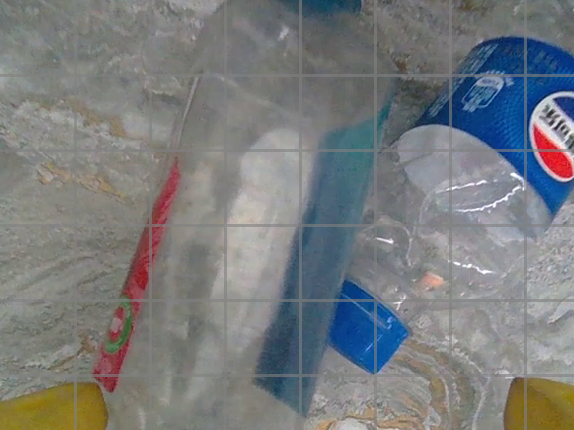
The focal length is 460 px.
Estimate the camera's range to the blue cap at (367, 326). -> 13.3 cm
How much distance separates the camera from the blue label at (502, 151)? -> 13.1 cm
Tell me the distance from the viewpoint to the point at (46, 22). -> 14.3 cm
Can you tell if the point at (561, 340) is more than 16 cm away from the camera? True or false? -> true
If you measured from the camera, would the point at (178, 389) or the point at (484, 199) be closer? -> the point at (178, 389)
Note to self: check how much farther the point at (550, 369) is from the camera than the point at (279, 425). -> 9.2 cm
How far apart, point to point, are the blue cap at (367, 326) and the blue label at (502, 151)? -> 6.4 cm
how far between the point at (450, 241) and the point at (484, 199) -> 1.5 cm
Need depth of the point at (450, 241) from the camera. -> 13.3 cm
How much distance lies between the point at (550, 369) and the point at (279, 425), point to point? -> 15.3 cm
